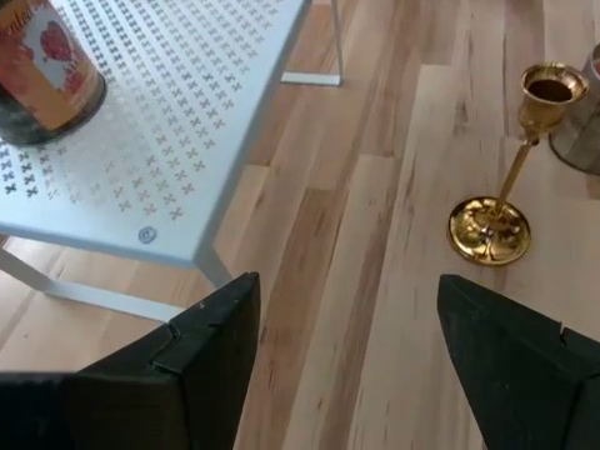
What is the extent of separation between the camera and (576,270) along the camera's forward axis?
12.38 inches

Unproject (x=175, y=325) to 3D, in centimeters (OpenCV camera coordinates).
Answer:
(-2.3, 1.9, 7.5)

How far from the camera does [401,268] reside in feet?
1.12

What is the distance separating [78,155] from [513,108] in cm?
40.0

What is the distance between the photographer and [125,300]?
0.37 metres

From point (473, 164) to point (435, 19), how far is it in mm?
238

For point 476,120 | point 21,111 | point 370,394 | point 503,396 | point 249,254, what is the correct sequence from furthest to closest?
1. point 476,120
2. point 249,254
3. point 370,394
4. point 21,111
5. point 503,396

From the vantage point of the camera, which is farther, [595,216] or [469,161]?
[469,161]

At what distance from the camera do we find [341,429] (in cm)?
28.5

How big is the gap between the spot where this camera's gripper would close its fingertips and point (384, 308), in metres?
0.23

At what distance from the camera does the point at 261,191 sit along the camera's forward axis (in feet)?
1.34

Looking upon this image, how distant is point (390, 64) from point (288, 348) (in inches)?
13.71

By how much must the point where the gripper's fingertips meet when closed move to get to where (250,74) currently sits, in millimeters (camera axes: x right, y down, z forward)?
(-45, -117, 154)

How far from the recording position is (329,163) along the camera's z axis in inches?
16.25

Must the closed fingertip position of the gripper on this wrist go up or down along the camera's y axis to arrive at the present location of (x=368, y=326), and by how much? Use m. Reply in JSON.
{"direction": "down", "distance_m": 0.061}

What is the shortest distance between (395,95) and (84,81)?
0.31m

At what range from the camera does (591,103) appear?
1.040 feet

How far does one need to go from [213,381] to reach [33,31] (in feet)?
0.78

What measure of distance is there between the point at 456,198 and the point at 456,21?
27.1cm

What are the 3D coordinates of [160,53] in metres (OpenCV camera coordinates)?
(-0.100, -0.123, 0.293)

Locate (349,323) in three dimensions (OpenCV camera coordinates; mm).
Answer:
(40, 79, 324)

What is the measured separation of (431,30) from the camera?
500 mm

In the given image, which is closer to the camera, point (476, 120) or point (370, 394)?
point (370, 394)

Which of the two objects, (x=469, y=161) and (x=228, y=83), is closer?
(x=228, y=83)

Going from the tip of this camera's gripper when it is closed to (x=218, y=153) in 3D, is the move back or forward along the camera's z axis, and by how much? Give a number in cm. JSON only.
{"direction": "forward", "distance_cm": 12.2}

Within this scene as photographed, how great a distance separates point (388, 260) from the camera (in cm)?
34.7

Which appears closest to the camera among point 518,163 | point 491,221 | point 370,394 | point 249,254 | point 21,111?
point 21,111
